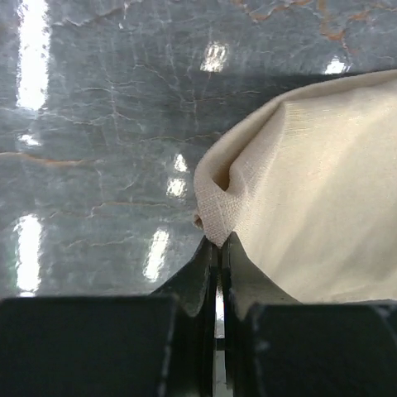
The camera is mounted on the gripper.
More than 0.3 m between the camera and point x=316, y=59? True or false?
false

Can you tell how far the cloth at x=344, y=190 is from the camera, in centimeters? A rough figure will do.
I'd say 24 cm.

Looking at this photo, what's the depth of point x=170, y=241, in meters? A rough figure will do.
0.25 m.

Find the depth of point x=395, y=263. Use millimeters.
Looks like 298 mm.

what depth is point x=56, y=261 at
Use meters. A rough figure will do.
The depth is 0.24 m.

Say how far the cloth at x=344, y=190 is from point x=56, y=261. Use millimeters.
Approximately 222 mm.

